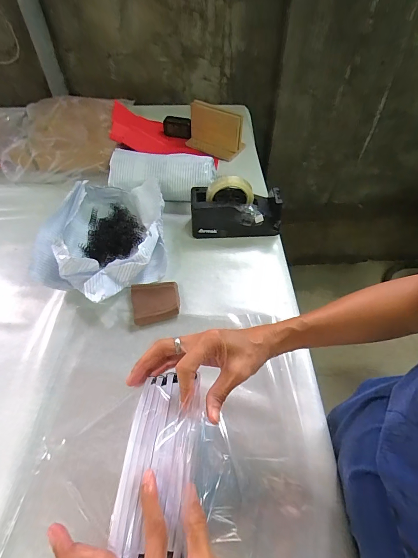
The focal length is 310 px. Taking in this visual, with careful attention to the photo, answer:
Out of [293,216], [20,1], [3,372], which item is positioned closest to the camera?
[3,372]

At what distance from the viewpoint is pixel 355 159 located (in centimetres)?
148.4

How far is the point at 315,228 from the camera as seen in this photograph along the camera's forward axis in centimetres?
169.7

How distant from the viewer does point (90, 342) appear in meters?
0.57

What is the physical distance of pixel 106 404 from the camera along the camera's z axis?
1.667 feet

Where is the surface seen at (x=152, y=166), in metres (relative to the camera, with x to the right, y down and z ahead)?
(-0.135, -0.269, 0.747)

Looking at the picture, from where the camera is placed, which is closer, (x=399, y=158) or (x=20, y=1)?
(x=20, y=1)

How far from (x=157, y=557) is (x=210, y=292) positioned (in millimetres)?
446

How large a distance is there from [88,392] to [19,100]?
3.805 feet

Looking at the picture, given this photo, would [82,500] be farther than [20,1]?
No

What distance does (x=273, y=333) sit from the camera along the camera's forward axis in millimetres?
352

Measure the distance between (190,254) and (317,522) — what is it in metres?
0.50

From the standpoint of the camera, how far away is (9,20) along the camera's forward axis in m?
0.96

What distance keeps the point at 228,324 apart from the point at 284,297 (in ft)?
0.43

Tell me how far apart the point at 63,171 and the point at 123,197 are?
0.686 ft

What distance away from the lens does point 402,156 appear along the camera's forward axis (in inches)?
59.28

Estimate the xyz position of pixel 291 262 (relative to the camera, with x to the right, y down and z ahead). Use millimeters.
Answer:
(481, -98, 1809)

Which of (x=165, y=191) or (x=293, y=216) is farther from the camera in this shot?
(x=293, y=216)

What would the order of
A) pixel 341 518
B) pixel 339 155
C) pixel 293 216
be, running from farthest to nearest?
1. pixel 293 216
2. pixel 339 155
3. pixel 341 518

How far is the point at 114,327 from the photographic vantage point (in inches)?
23.39

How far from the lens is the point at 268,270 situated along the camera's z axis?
682mm

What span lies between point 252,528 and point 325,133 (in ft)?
4.50

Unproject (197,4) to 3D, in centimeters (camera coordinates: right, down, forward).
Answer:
(-3.6, -86.3, 98.1)
